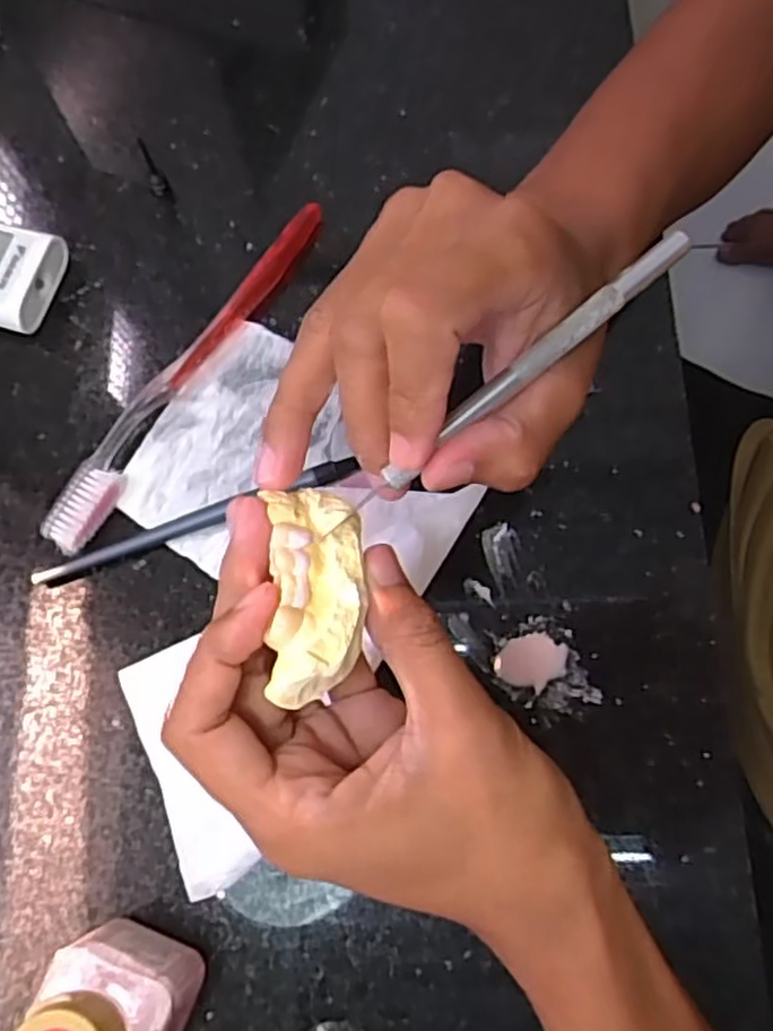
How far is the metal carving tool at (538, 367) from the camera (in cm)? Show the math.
Edge pixels: (356, 509), (687, 237)
Physical span parallel to the image plane ≈ 12.5 cm
Apparent span = sqrt((687 - 356)^2 + (509 - 237)^2) = 428 px
Focal length ≈ 770 px
Depth = focal length * physical span / apparent span = 770 * 12.5 / 428 = 22.5 cm
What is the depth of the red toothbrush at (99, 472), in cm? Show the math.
Edge pixels: (307, 204), (56, 546)
Physical span parallel to the image plane ≈ 18.6 cm
Apparent span = sqrt((307 - 56)^2 + (546 - 204)^2) = 424 px
Depth = focal length * physical span / apparent span = 770 * 18.6 / 424 = 33.8 cm
